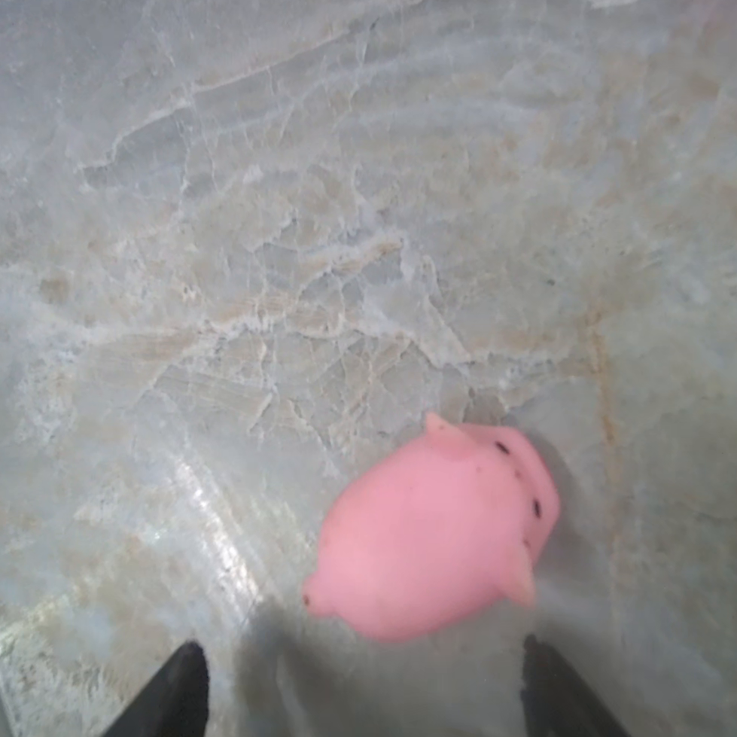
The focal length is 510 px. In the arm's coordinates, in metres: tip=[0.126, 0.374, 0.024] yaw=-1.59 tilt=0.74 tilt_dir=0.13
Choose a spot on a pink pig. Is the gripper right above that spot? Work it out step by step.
Pink pig: pixel (436, 532)
Spot straight below the gripper: (367, 655)
Gap right in the image ≈ 0.015 m
Gap up in the image ≈ 0.023 m
Image right, in the arm's axes = (cos(yaw), sin(yaw)) = (cos(-1.59), sin(-1.59)) = (-0.019, -1.000)
Image up, in the arm's axes = (-sin(yaw), cos(yaw)) = (1.000, -0.019)
Move = gap right * image right + gap up * image up = 0.015 * (-0.019, -1.000) + 0.023 * (1.000, -0.019) = (0.023, -0.015) m
Target = tip + move = (0.126, 0.374) + (0.023, -0.015) = (0.149, 0.359) m
Distance to move = sqrt(0.023^2 + (-0.015)^2) = 0.027 m
Lined up (within 0.02 m)? 0.027 >= 0.02, so no
